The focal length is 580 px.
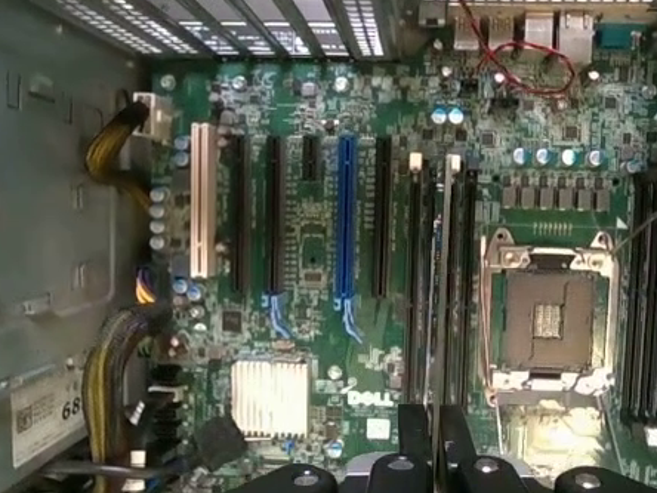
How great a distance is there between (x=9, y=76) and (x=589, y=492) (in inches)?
10.01

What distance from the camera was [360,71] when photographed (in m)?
0.330

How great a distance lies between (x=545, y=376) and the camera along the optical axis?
31.9 cm

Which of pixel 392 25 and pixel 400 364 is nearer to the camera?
pixel 392 25

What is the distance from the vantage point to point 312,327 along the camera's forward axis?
0.342 meters

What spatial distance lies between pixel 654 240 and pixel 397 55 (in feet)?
0.575

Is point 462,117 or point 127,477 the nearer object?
point 127,477

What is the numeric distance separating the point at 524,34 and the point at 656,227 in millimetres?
127

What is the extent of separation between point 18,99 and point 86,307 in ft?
0.345

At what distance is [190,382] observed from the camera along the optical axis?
35.5 cm

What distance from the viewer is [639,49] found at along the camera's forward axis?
304 mm

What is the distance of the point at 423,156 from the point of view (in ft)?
1.070

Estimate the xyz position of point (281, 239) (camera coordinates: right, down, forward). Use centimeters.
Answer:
(-2.6, -0.4, 33.6)

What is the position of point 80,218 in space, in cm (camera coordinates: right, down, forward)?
(-12.1, -1.4, 29.8)

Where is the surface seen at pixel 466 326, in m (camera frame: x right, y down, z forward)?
(0.079, 0.046, 0.326)

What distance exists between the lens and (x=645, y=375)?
0.310m

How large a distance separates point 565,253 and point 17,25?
28.3 centimetres

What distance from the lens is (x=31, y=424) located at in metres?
0.268

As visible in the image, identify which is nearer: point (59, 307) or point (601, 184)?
point (59, 307)

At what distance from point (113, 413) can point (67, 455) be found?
0.045m

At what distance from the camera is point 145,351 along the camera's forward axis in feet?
1.073
